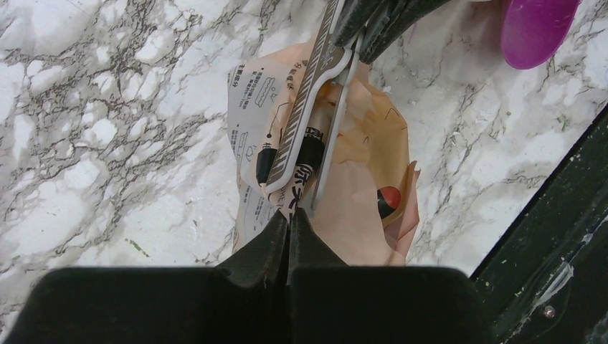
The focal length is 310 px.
What advance is still needed to bring the fingertips level with the magenta scoop at pixel <537, 21> (meters)? Just the number.
=> 0.166
Identify whether the magenta scoop at pixel <537, 21> is left or right of the gripper in the image.
=> right
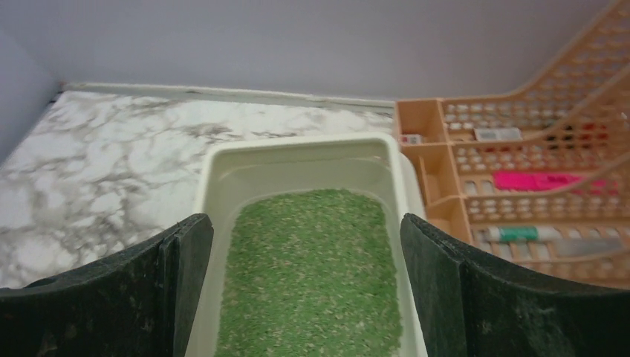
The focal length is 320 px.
What advance is still needed to bring the fingertips level with the cream-white litter box at pixel <255, 170> (meters)? Just the number.
=> 0.227
Identify whether the cream-white litter box at pixel <255, 170> is left or right of the gripper in the image.
=> left
